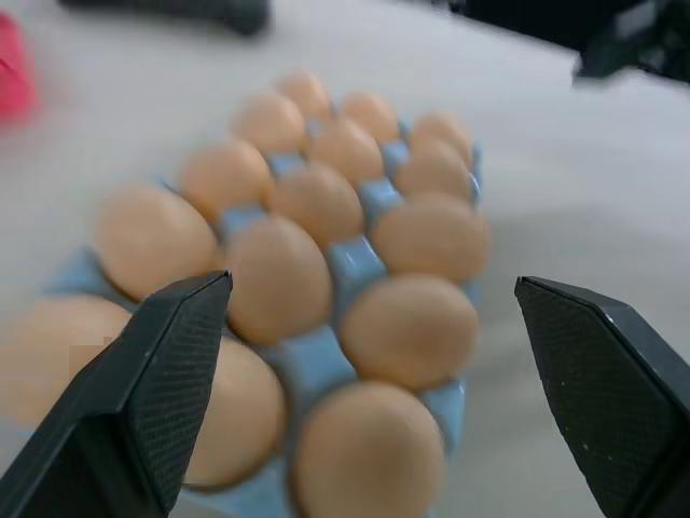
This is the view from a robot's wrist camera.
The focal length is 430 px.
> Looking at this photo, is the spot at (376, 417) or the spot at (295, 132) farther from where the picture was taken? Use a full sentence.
Between the spot at (376, 417) and the spot at (295, 132), the more distant from the lens is the spot at (295, 132).
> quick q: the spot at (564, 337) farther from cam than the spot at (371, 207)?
No
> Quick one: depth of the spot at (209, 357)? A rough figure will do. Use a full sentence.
The z-distance from the camera to the spot at (209, 357) is 3 inches.
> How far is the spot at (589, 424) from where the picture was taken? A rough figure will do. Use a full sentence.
From the viewpoint of this photo, the spot at (589, 424) is 3 inches away.
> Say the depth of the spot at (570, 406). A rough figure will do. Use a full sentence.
The spot at (570, 406) has a depth from the camera of 3 inches.
